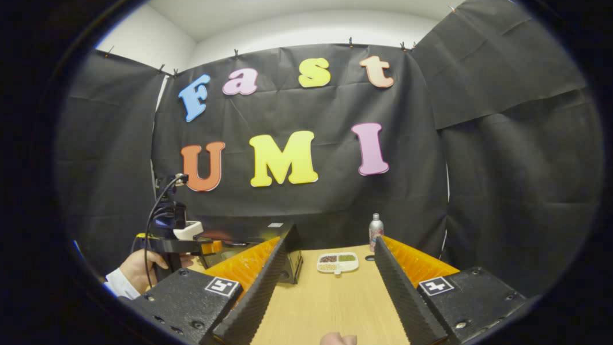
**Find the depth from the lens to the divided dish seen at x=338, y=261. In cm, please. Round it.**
63 centimetres

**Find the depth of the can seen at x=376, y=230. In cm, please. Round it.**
67 centimetres

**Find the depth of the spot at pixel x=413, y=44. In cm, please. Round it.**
90 centimetres

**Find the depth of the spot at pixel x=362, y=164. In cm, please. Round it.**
88 centimetres

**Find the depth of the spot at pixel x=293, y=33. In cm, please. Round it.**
110 centimetres

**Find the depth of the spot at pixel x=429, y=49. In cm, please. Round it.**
66 centimetres

